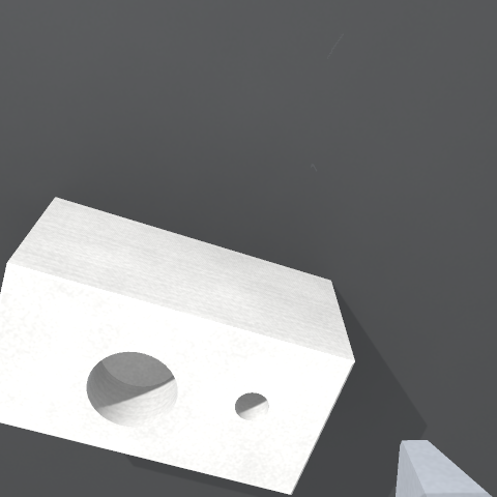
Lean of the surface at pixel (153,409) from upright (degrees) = 0
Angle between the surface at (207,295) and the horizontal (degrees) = 90
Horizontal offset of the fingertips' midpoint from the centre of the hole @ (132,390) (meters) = 0.017
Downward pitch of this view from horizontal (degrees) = 66
